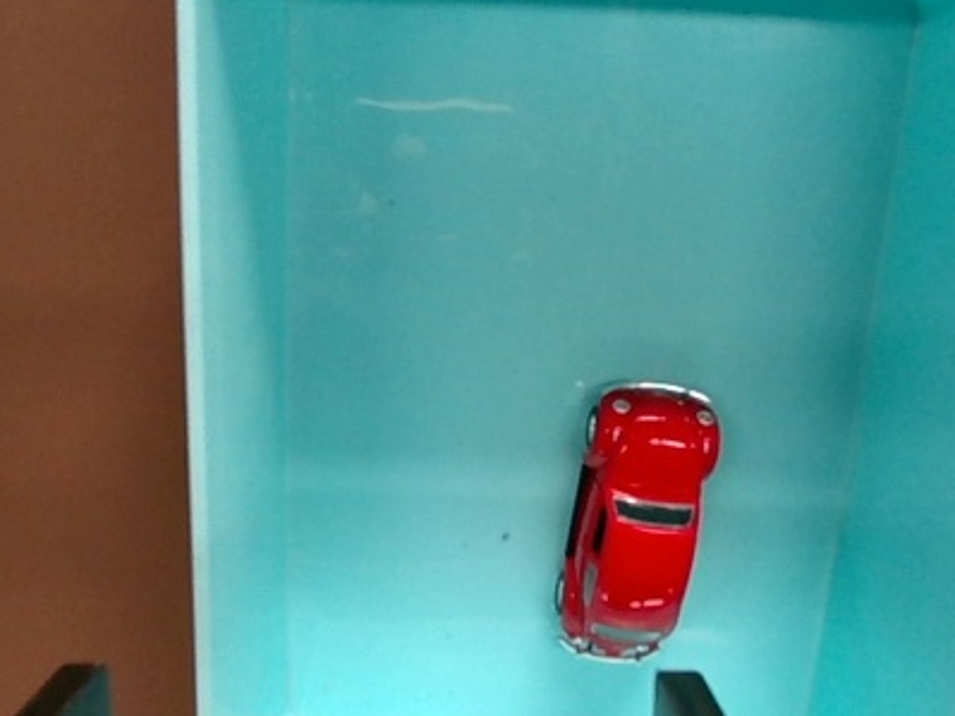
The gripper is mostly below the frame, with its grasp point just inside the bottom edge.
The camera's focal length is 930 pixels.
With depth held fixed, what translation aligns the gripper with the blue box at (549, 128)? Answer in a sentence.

The in-plane displacement between the gripper axis and the blue box amounts to 4.8 cm to the right and 12.1 cm up.

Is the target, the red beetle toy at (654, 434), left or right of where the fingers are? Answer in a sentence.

In this image, the red beetle toy sits on the gripper's right.

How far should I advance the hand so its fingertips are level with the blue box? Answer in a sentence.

Depth-wise, along the approach, the blue box lies in front of the fingers by 18.7 cm.

